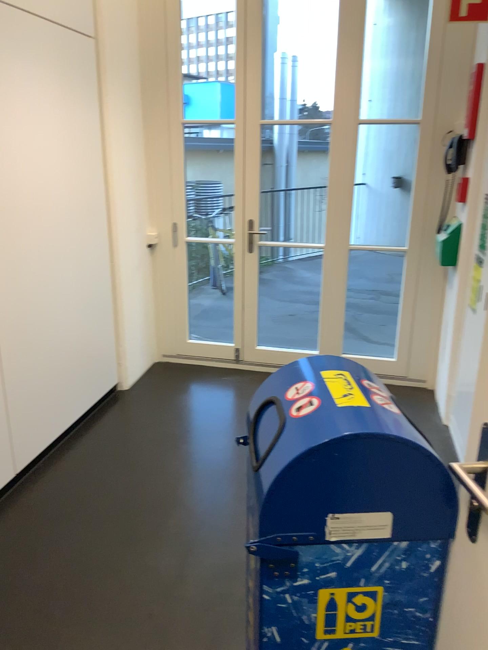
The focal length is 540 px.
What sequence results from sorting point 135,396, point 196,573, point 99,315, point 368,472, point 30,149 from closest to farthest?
point 368,472 → point 196,573 → point 30,149 → point 99,315 → point 135,396

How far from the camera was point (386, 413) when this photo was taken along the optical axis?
102 cm

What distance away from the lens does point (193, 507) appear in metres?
2.44

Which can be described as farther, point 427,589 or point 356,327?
point 356,327

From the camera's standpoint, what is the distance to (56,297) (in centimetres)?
281

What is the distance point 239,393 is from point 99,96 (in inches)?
79.2

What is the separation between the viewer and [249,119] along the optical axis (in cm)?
349

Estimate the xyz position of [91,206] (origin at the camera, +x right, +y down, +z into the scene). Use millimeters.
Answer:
(-875, -649, 3119)

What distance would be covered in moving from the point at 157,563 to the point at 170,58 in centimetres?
302

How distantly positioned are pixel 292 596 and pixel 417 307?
281 cm

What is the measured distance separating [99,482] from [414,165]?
2595 mm

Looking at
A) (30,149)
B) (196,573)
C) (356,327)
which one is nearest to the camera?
(196,573)

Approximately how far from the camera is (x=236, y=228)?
12.2 feet

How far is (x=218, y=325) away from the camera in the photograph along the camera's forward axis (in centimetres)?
423

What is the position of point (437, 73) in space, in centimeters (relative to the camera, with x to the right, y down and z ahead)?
(114, -144, 317)

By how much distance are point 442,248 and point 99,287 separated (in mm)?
2128

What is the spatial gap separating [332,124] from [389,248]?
87cm

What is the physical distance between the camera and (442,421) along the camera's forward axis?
10.5ft

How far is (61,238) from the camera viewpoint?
2.81 m

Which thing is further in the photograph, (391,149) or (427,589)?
(391,149)

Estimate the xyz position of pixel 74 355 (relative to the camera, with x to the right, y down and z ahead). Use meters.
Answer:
(-0.95, 0.21, 3.04)

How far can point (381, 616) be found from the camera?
3.57 ft

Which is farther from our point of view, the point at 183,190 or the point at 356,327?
the point at 356,327
